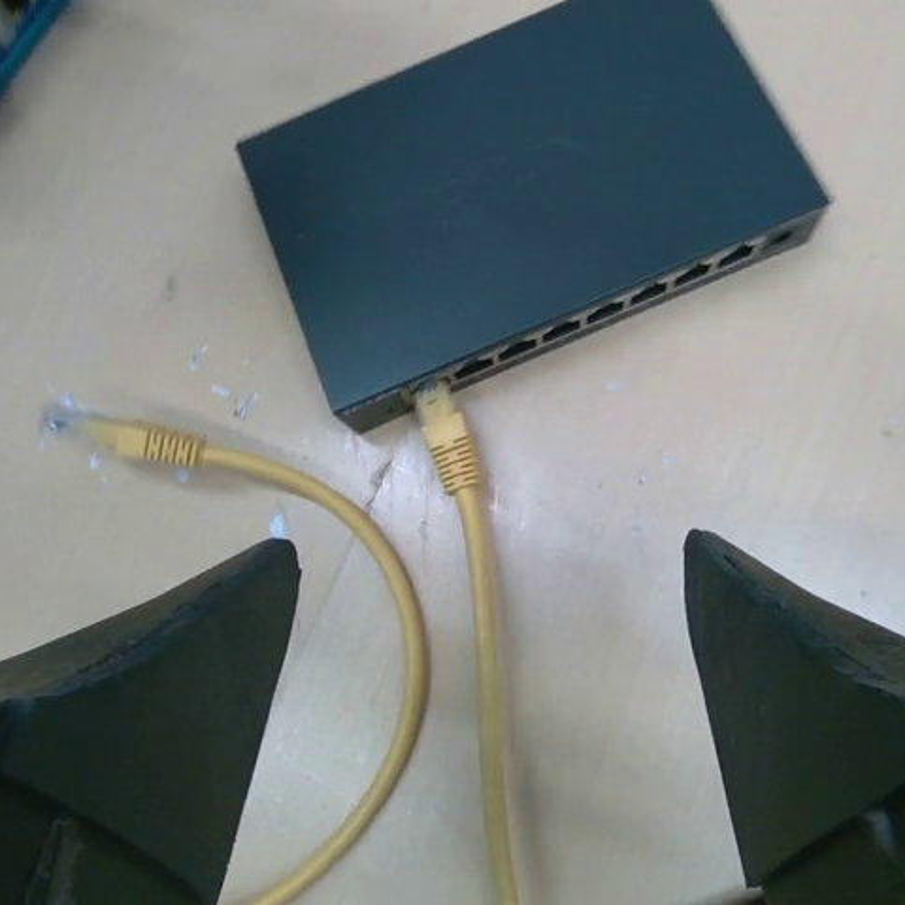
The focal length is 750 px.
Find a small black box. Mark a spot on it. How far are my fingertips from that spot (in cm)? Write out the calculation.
Where the fingertips would meet: at (488, 554), depth ~ 14.9 cm
Small black box: at (589, 161), depth ~ 22.4 cm
Ahead = object depth - fingertip depth = 22.4 - 14.9 = 7.5 cm
Right of the fingertips ~ 2.8 cm
Down from the fingertips ~ -10.9 cm
Distance = sqrt(ahead**2 + right**2 + down**2) = sqrt(7.5**2 + 2.8**2 + (-10.9)**2) = 13.5 cm
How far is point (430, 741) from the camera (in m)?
0.22
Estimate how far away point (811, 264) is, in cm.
23.7
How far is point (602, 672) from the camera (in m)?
0.22
